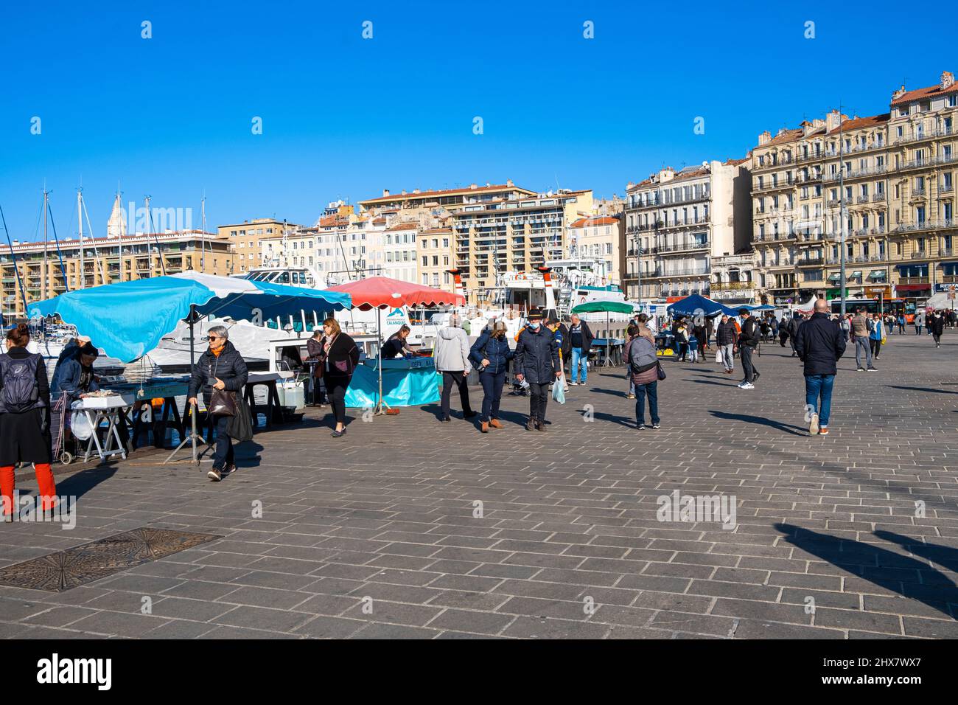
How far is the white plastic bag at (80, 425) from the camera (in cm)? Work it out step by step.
Edge pixels: (81, 410), (81, 440)
Real size ≈ 39.5 cm
Size in pixels = 440 − 410 = 30 px
Focal length ≈ 810 px
Depth = focal length × real size / size in pixels = 810 × 39.5 / 30 = 1066.5 cm
